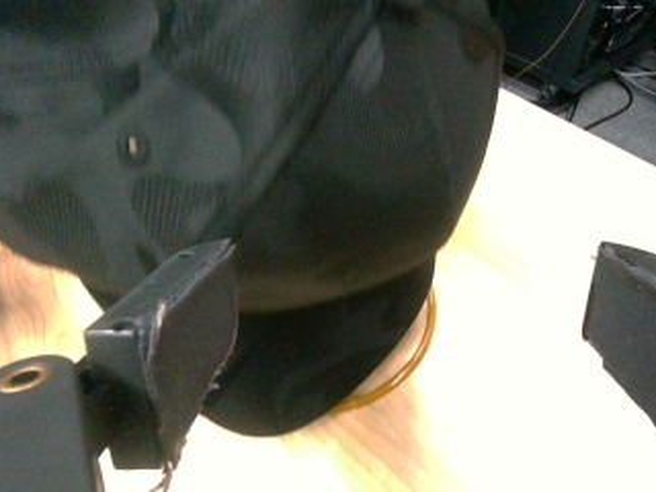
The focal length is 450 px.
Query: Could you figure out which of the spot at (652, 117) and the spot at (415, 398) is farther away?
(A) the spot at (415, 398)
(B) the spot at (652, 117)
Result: B
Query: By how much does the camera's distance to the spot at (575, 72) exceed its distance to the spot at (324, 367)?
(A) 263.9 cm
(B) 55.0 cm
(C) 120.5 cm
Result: C
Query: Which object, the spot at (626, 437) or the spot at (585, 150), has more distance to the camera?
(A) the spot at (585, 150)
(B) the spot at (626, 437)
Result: A
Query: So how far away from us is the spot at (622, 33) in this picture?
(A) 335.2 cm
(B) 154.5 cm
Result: B
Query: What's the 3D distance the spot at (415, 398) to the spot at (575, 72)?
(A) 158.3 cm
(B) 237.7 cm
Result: A
